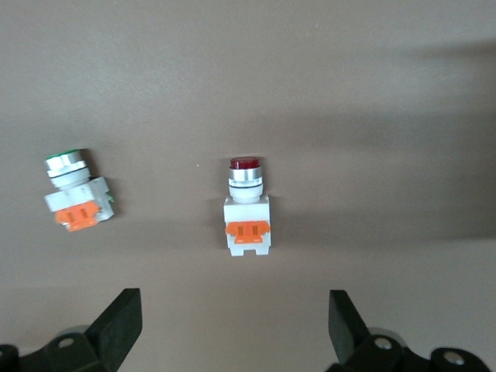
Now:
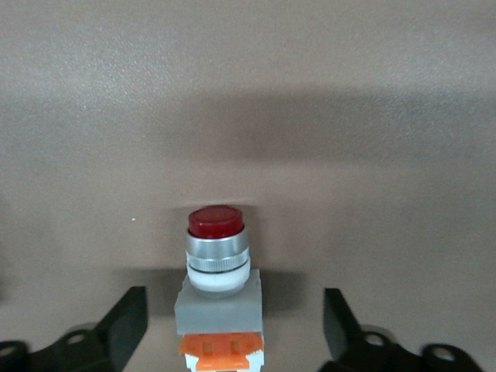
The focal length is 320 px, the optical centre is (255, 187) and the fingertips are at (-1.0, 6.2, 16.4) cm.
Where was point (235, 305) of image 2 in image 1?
[255, 205]
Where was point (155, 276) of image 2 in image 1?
[210, 199]
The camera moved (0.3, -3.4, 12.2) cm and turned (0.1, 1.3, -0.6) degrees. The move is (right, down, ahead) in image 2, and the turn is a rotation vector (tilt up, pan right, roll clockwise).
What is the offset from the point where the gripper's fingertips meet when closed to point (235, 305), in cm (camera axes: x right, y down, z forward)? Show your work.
Same point in image 1: (255, 205)
Lens distortion: small
With the camera's turn undone = (255, 205) rotated by (-0.1, -1.3, 0.6) degrees = (248, 206)
Shift in y = 206 - 305 = -99 px
Pixels from centre = 206 - 187 = 19 px
Depth = (focal length * move down - pixels from centre * move ahead) / shift = (320 * (-3.4) - 19 * 12.2) / (-99) = (-1088 - 231.8) / (-99) = -1319.8 / (-99) = 13.3 cm
Right of the camera = (x - centre x) * depth / focal length = (235 - 255) * 13.3 / 320 = -0.8 cm
Down from the camera = (y - centre y) * depth / focal length = (305 - 187) * 13.3 / 320 = 4.9 cm
Offset = (right, down, depth) - fingertips = (-0.8, 4.9, 13.3) - (-1.0, 6.2, 16.4) = (0.2, -1.3, -3.1) cm
Is that point where the fingertips would close? maybe
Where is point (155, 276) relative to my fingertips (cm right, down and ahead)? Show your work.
Same point in image 1: (210, 199)
Lens distortion: small
With the camera's turn undone = (210, 199) rotated by (-0.1, -1.3, 0.6) degrees = (202, 199)
Shift in y = 199 - 276 = -77 px
Pixels from centre = 199 - 187 = 12 px
Depth = (focal length * move down - pixels from centre * move ahead) / shift = (320 * (-3.4) - 12 * 12.2) / (-77) = (-1088 - 146.4) / (-77) = -1234.4 / (-77) = 16.0 cm
Right of the camera = (x - centre x) * depth / focal length = (155 - 255) * 16.0 / 320 = -5.0 cm
Down from the camera = (y - centre y) * depth / focal length = (276 - 187) * 16.0 / 320 = 4.5 cm
Offset = (right, down, depth) - fingertips = (-5.0, 4.5, 16.0) - (-1.0, 6.2, 16.4) = (-4.0, -1.7, -0.4) cm
Is that point where the fingertips would close? maybe
